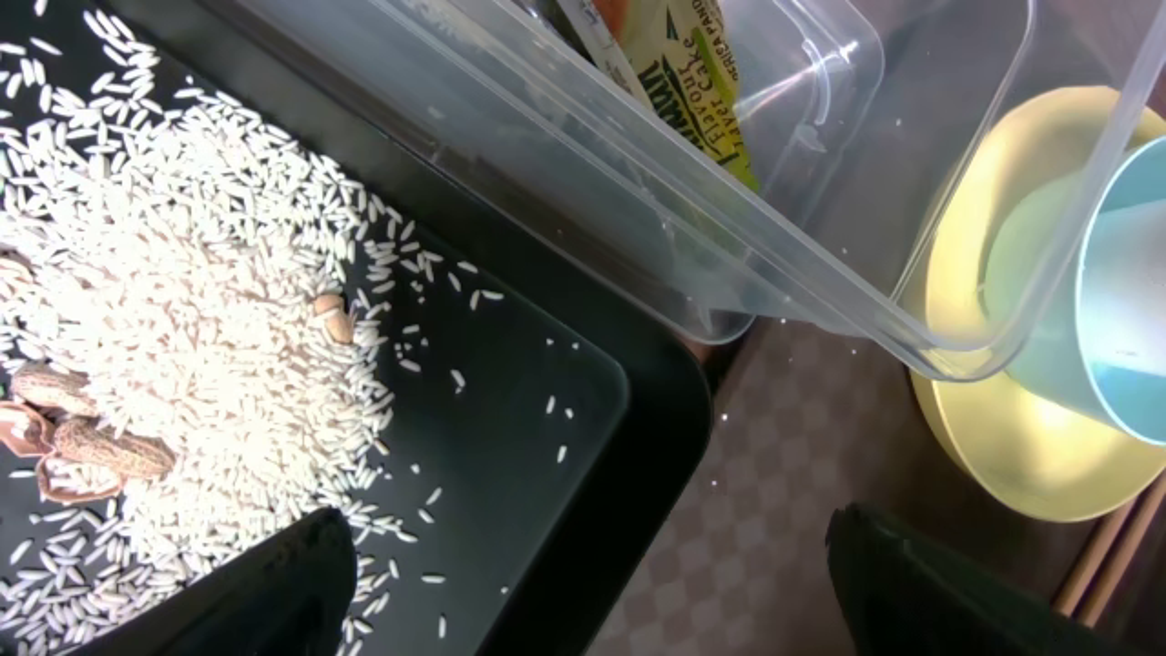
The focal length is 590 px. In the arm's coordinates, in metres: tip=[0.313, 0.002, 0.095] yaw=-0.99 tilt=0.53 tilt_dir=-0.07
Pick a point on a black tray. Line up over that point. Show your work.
Black tray: pixel (545, 410)
Going straight down, the gripper lands at: (476, 418)
Gap right in the image ~ 0.023 m
Gap up in the image ~ 0.002 m
Image right, in the arm's axes = (cos(yaw), sin(yaw)) = (cos(-0.99), sin(-0.99)) = (0.549, -0.836)
Image up, in the arm's axes = (-sin(yaw), cos(yaw)) = (0.836, 0.549)
Move = gap right * image right + gap up * image up = 0.023 * (0.549, -0.836) + 0.002 * (0.836, 0.549) = (0.014, -0.018) m
Goal = tip + move = (0.313, 0.002) + (0.014, -0.018) = (0.327, -0.016) m
Length of the move = sqrt(0.014**2 + (-0.018)**2) = 0.023 m
Lined up before moving (within 0.02 m)? 0.023 >= 0.02, so no
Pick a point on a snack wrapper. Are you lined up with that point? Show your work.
Snack wrapper: pixel (689, 82)
Going straight down, the gripper lands at: (476, 418)
Gap right in the image ~ 0.061 m
Gap up in the image ~ 0.108 m
Image right, in the arm's axes = (cos(yaw), sin(yaw)) = (cos(-0.99), sin(-0.99)) = (0.549, -0.836)
Image up, in the arm's axes = (-sin(yaw), cos(yaw)) = (0.836, 0.549)
Move = gap right * image right + gap up * image up = 0.061 * (0.549, -0.836) + 0.108 * (0.836, 0.549) = (0.124, 0.008) m
Goal = tip + move = (0.313, 0.002) + (0.124, 0.008) = (0.437, 0.010) m
Length of the move = sqrt(0.124**2 + 0.008**2) = 0.124 m
Lined up (within 0.02 m)? 0.124 >= 0.02, so no
